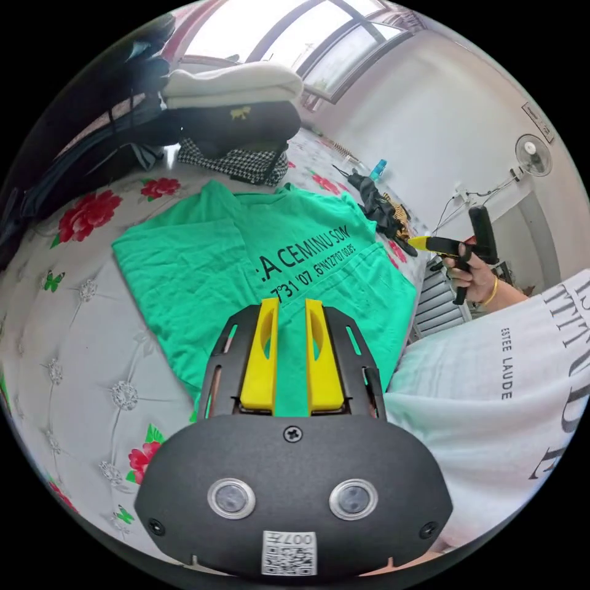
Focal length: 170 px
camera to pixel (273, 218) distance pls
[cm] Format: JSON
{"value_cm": 36.2}

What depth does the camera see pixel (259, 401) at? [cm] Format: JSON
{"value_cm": 6.1}

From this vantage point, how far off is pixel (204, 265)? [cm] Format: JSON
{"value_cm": 24.6}

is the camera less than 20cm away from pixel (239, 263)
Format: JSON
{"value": false}

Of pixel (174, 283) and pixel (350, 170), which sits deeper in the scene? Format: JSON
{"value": "pixel (350, 170)"}

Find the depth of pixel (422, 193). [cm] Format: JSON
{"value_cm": 130.3}

